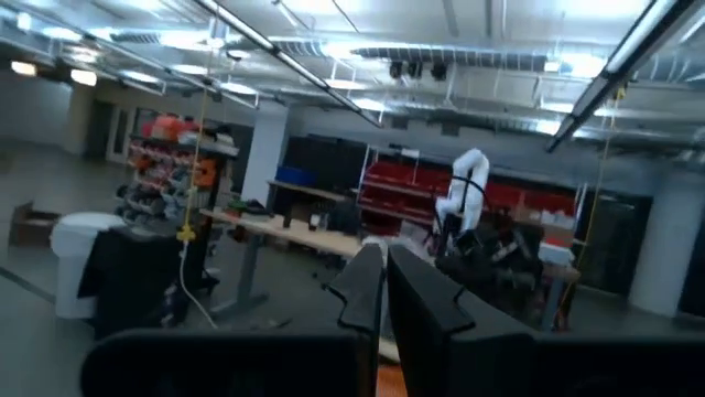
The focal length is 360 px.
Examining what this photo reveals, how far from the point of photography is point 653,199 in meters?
4.746

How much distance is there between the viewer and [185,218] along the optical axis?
2.517 metres

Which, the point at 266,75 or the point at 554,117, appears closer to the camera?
the point at 554,117

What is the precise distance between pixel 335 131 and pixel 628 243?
4.430 meters

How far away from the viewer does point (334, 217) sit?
3153mm

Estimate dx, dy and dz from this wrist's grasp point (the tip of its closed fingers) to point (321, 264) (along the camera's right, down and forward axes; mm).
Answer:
(-470, 830, 4770)

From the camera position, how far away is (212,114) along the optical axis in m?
5.494

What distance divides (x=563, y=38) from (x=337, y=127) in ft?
10.129

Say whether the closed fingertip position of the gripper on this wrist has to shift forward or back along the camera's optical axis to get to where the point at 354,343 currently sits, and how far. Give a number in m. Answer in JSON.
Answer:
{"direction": "back", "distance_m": 0.073}

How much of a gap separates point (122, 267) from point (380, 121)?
406.5cm

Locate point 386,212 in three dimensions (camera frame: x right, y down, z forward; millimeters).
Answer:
(406, 135, 4644)

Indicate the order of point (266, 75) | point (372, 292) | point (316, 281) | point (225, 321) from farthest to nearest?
point (266, 75) → point (316, 281) → point (225, 321) → point (372, 292)

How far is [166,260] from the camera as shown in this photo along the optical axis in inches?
85.59

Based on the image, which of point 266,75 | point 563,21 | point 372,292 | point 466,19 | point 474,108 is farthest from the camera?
point 266,75

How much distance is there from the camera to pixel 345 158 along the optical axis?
17.359 ft

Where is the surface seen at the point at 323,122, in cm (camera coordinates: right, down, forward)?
(-48.0, -119.9, 543.6)

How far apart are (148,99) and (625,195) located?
6.732m

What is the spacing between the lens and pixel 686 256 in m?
4.584

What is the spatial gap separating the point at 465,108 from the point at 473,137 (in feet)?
2.135

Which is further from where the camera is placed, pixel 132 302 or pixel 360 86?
pixel 360 86

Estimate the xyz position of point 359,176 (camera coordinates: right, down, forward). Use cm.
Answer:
(7.0, -36.2, 522.0)

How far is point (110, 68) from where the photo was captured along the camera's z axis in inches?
191.20

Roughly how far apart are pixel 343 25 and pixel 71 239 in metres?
3.243

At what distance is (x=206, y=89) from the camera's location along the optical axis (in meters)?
5.212

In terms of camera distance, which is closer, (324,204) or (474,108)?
(324,204)

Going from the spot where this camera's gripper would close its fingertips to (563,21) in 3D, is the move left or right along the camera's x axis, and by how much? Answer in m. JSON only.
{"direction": "right", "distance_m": 1.803}

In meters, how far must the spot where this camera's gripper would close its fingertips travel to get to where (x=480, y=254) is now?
0.471
